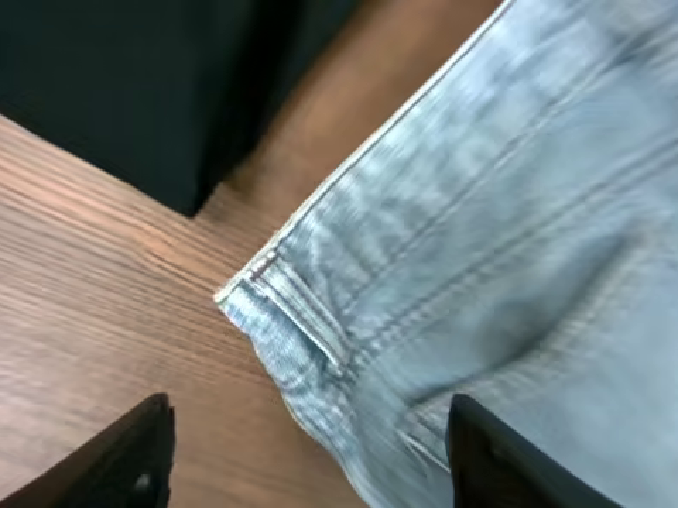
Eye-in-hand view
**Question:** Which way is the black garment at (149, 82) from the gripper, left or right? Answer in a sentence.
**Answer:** From the hand's current position, the black garment at (149, 82) is to the left.

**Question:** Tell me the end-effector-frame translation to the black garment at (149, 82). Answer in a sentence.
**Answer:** The TCP reaches the black garment at (149, 82) after a tool-frame translation of 46 mm left, 59 mm up and 67 mm forward.

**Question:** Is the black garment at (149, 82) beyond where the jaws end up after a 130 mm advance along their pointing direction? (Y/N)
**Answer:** N

